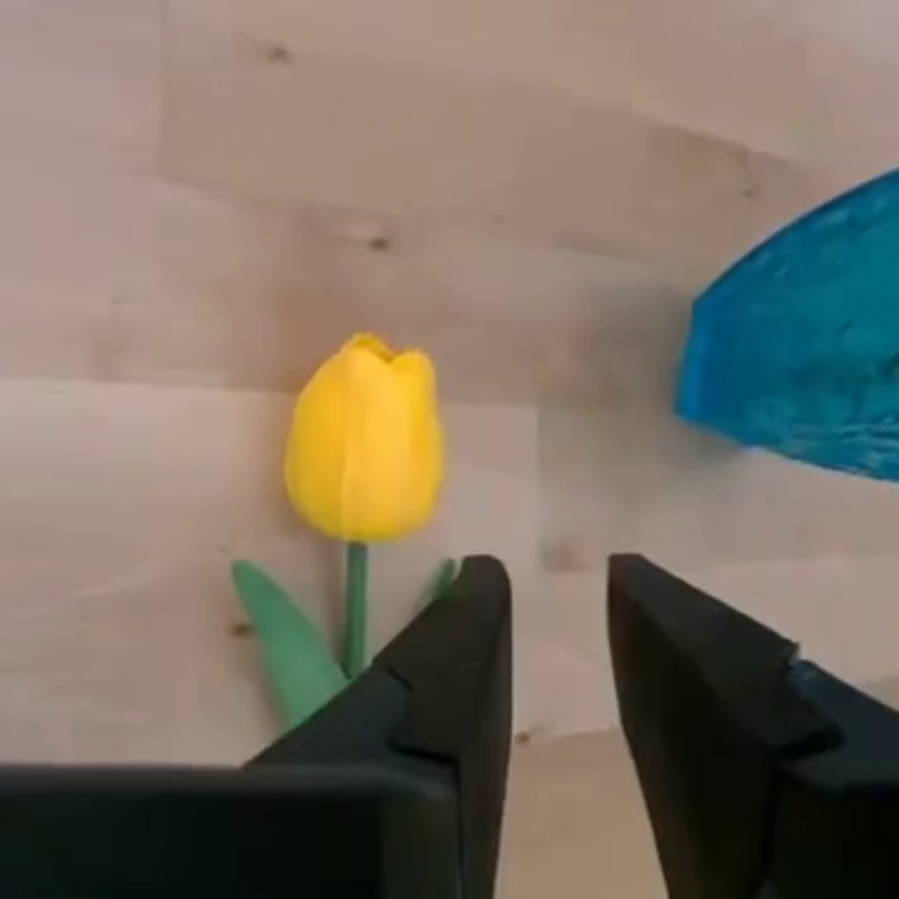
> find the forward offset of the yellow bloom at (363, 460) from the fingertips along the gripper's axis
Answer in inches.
2.9 inches.
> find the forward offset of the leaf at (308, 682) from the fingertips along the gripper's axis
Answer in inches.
2.8 inches.
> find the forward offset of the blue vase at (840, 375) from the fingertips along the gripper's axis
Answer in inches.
3.7 inches.
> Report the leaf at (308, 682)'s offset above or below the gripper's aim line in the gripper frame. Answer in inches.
Down 2.5 inches.
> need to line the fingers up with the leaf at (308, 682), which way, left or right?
Left.
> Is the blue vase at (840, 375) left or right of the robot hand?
Right.
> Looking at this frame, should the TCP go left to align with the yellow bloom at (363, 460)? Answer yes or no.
Yes.
